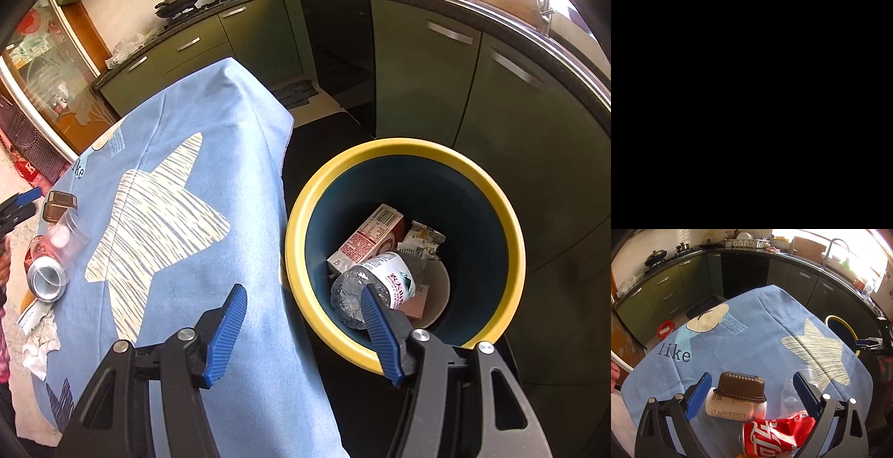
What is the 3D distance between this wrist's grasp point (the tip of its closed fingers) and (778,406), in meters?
0.093

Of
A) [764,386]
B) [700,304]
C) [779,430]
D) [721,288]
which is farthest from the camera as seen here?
[700,304]

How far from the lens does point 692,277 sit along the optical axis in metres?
0.997

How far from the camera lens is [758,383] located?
125mm

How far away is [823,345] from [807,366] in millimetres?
88

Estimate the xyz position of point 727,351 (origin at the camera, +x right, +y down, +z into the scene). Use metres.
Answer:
(-0.047, 0.012, 0.216)

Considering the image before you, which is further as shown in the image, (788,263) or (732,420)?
(788,263)

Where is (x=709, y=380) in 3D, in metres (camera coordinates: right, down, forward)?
(-0.045, 0.038, 0.108)

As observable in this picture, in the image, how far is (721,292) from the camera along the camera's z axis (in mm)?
1330

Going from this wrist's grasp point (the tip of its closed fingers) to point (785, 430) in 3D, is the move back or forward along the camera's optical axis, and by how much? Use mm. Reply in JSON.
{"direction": "back", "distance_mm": 39}

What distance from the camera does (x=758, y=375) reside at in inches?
7.64

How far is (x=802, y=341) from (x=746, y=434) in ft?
0.744

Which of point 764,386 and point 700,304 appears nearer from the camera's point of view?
point 764,386

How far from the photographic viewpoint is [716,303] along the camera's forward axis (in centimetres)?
141.3

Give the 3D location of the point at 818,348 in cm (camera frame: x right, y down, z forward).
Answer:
(17.0, 0.8, 23.6)

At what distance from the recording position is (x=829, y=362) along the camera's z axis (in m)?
0.216

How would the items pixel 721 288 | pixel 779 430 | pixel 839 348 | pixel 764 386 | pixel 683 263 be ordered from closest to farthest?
pixel 779 430 → pixel 764 386 → pixel 839 348 → pixel 683 263 → pixel 721 288

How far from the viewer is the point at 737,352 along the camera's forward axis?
0.217 meters

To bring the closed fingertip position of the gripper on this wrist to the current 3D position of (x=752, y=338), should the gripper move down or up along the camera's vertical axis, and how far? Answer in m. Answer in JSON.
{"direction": "up", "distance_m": 0.050}

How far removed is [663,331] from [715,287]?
90.7 centimetres

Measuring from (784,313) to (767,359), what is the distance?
0.526 ft

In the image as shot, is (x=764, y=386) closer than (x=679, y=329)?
Yes

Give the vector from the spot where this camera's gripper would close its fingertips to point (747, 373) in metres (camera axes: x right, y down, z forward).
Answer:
(-0.006, 0.017, 0.064)

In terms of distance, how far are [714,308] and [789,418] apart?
277 millimetres

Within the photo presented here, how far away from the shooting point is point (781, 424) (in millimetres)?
98

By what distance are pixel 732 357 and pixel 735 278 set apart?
109.1 centimetres

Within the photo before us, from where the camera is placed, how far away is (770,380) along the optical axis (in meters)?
0.189
